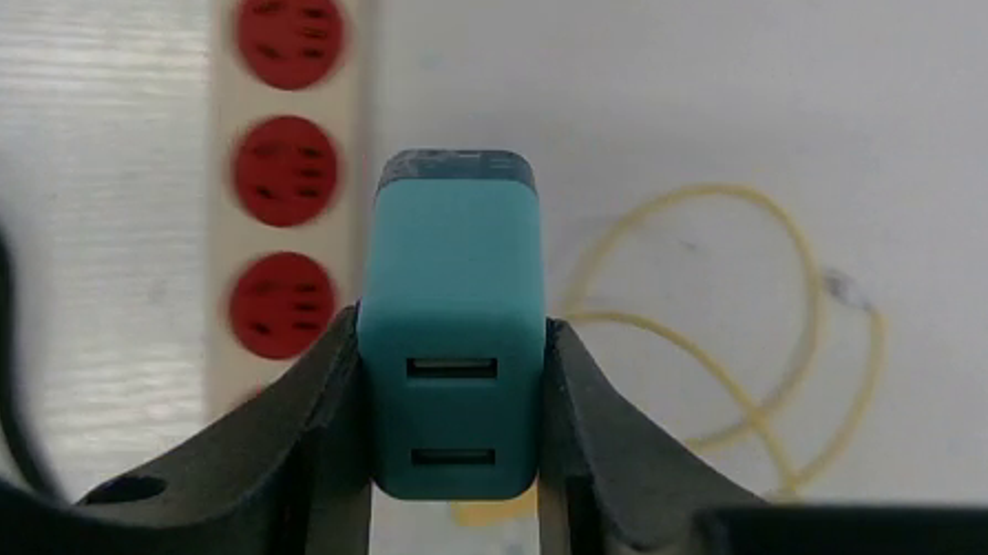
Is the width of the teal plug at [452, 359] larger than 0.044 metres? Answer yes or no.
no
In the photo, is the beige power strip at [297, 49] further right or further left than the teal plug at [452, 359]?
left
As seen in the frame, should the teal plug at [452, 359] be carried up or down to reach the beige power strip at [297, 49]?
up
